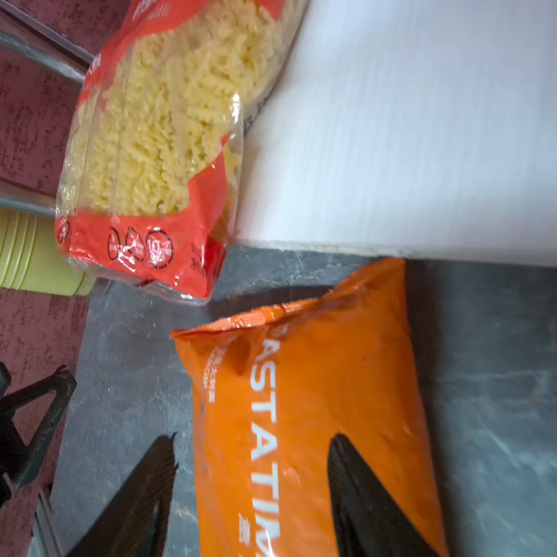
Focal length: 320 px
<question>from the fingertips, is the orange macaroni bag at 302,371 under 13 cm away</question>
<answer>yes</answer>
